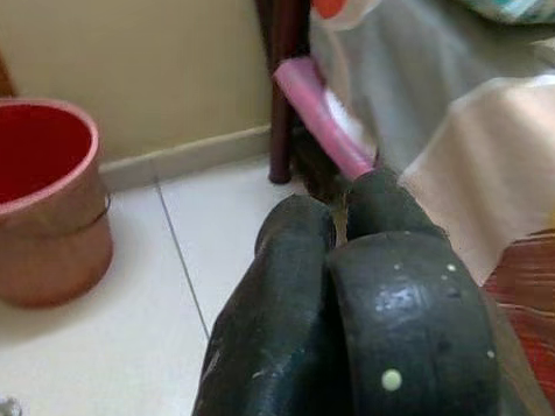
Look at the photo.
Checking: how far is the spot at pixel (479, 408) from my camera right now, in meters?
0.068 meters
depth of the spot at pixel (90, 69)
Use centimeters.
87.5 centimeters
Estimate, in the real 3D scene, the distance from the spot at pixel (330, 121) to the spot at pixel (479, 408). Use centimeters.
67.4 centimeters
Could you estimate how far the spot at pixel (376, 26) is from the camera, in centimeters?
58.4 centimeters
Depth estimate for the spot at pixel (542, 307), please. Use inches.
16.9 inches
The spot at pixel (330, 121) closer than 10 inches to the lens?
no
